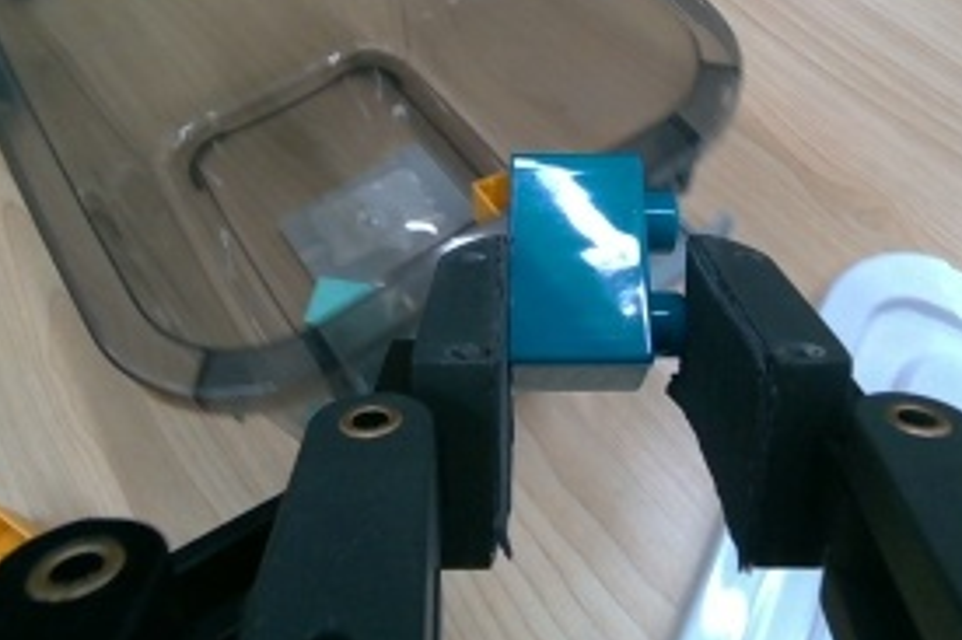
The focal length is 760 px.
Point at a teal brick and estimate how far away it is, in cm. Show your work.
Position in the image: (578, 264)
Endpoints: (513, 261), (649, 257)
Apparent size = sqrt((649 - 513)^2 + (261 - 257)^2) = 136 px
Actual size: about 1.8 cm
Depth = focal length * actual size / apparent size = 760 * 1.8 / 136 = 10.1 cm
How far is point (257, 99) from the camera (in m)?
0.359
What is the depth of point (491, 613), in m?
0.237
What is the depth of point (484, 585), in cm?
24.2
